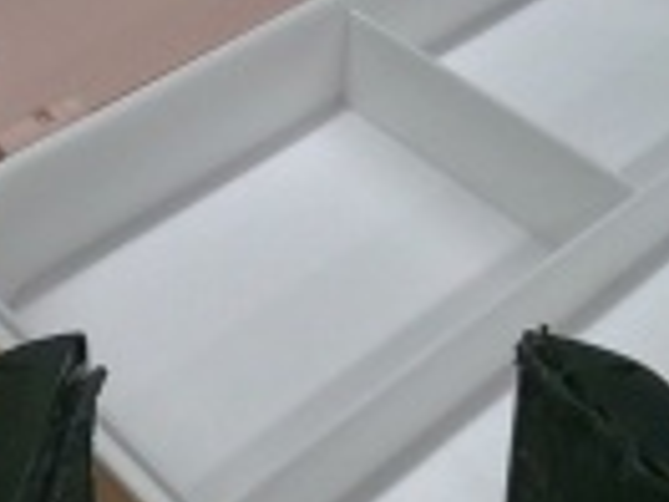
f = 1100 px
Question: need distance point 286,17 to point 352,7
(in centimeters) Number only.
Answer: 2

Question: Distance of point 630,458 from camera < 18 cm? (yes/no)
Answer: yes

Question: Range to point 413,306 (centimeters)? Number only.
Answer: 22

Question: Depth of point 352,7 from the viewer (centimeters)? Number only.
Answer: 25

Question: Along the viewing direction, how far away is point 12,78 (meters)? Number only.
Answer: 0.29

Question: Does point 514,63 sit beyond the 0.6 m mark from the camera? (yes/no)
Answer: no

